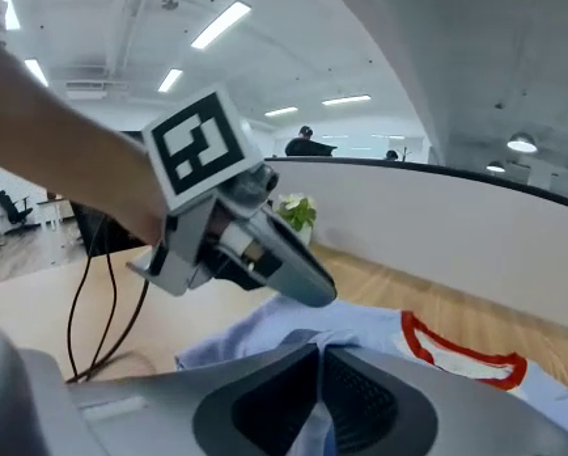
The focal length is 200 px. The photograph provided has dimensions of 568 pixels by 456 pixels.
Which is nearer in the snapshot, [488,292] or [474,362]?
[474,362]

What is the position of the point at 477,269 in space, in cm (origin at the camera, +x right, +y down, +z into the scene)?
(38.6, 7.7, 27.7)

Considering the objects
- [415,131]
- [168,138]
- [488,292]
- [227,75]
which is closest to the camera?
[168,138]

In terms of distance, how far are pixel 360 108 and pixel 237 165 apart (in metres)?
5.812

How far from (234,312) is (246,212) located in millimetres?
180

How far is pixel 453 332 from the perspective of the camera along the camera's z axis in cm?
19.7

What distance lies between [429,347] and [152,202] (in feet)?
1.044

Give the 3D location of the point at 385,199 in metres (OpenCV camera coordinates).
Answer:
(0.229, -0.069, 0.412)

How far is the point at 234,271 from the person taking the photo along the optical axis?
0.579 ft

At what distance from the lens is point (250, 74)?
417.5cm

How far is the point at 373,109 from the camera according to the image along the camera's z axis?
14.374 feet

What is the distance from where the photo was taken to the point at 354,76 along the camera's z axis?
3.782 metres

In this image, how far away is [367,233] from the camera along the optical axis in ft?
1.501

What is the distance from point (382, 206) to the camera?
0.419 meters

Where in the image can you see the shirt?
(312, 452)

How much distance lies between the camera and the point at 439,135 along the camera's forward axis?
10.101ft

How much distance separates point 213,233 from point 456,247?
1.420 ft

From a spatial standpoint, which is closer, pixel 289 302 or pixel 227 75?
pixel 289 302
